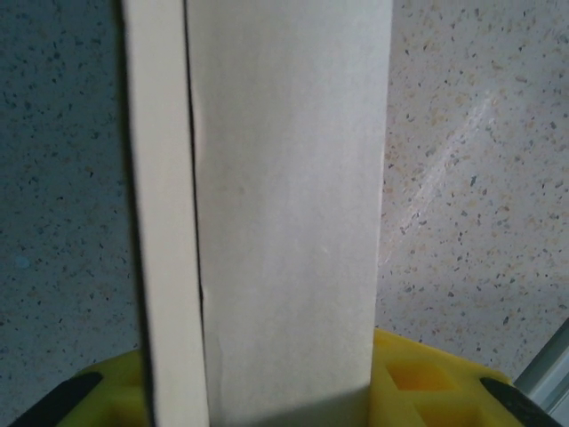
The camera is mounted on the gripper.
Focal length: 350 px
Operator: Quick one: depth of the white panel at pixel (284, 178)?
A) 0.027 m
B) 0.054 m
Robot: B
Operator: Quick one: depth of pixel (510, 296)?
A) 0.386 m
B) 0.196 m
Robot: B
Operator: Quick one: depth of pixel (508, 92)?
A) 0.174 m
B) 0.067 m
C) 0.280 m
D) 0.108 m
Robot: A
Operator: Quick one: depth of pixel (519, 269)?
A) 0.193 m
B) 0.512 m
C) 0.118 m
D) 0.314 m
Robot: A
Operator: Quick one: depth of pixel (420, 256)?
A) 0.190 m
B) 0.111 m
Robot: A
